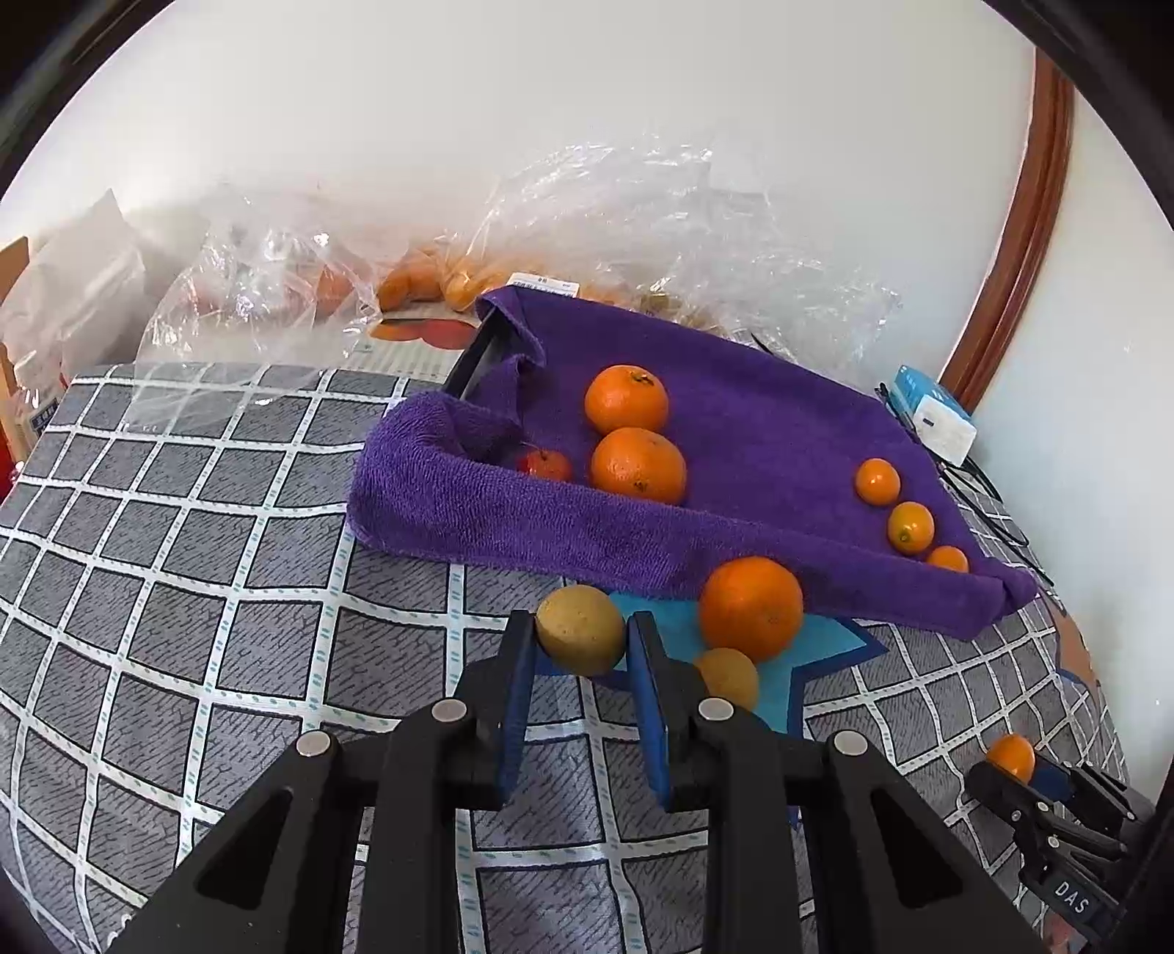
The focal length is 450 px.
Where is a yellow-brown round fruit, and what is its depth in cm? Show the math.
Location: (580, 628)
Endpoints: (551, 593), (612, 669)
Size in the image = sqrt((612 - 551)^2 + (669 - 593)^2) = 97 px
Physical size ≈ 2.5 cm
Depth = focal length * physical size / size in the image = 450 * 2.5 / 97 = 11.6 cm
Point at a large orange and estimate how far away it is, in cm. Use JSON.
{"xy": [750, 607], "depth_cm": 14.2}
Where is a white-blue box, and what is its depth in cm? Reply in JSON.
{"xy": [932, 419], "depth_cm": 39.1}
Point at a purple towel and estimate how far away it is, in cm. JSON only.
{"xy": [749, 448], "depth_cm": 26.4}
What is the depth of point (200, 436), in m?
0.163
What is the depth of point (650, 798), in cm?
11.3
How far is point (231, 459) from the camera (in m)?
0.161
